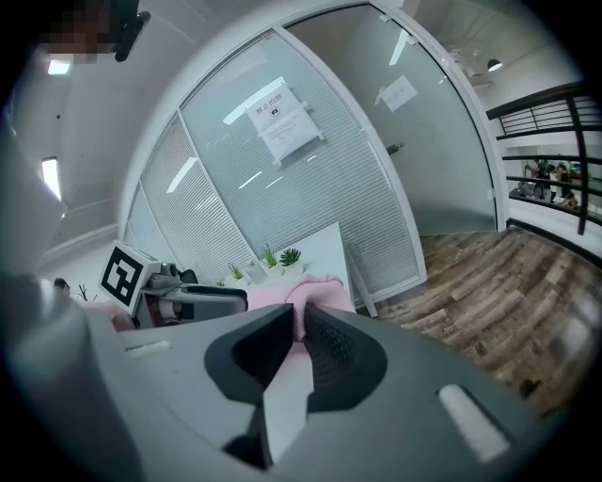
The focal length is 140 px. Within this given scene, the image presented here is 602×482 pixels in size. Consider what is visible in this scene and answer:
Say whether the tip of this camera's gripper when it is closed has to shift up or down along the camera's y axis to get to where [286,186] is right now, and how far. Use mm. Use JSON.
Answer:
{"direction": "up", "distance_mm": 371}

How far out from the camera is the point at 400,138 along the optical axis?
101.2 cm

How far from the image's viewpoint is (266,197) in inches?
36.95

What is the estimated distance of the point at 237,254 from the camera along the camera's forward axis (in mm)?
1133

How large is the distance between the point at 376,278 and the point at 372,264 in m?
0.13

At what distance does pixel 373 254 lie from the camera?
0.92m

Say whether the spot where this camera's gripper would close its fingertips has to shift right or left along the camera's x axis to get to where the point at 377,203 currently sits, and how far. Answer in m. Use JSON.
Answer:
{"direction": "right", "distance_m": 0.481}

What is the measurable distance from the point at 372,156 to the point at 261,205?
792mm

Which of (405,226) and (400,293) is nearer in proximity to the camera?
(405,226)

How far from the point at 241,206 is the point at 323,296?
103.3 centimetres

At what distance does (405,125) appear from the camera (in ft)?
2.94

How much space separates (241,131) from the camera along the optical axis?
81.9 cm

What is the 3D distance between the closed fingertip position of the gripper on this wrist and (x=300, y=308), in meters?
0.01

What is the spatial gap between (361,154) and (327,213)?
16.37 inches

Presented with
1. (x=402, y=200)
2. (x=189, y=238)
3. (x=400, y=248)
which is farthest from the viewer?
(x=189, y=238)

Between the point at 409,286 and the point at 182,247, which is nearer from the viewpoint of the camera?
the point at 409,286

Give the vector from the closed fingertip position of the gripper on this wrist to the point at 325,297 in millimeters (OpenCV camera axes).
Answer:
(28, 0, 9)

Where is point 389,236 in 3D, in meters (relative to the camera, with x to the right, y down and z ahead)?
(0.588, 0.007, 0.859)

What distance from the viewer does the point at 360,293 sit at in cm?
92.9

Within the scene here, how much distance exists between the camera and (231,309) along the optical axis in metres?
0.15

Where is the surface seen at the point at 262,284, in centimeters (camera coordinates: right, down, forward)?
(-15.5, 19.6, 54.1)

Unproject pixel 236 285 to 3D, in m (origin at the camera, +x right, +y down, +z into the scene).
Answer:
(-0.359, 0.276, 0.720)

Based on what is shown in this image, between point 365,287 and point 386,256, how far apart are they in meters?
0.26

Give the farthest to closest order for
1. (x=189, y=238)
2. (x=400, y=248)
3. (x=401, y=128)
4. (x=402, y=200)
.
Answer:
1. (x=189, y=238)
2. (x=401, y=128)
3. (x=400, y=248)
4. (x=402, y=200)

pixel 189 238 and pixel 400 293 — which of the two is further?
pixel 189 238

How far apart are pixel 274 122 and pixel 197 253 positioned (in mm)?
1359

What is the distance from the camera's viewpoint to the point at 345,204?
2.808ft
